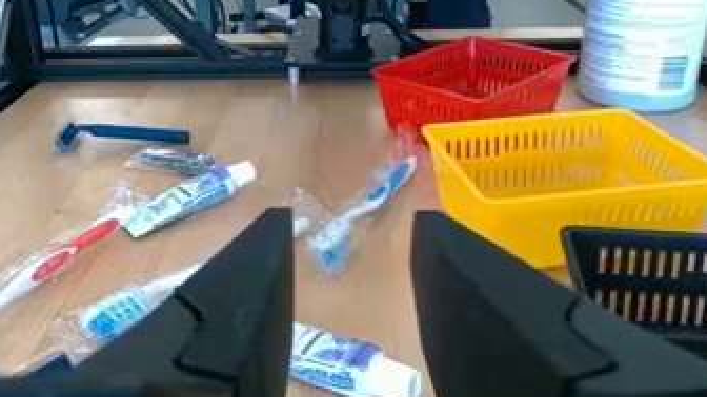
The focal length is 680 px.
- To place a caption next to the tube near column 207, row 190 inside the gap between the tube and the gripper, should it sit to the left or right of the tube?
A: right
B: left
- A
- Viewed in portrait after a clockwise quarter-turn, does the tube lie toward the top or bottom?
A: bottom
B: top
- B
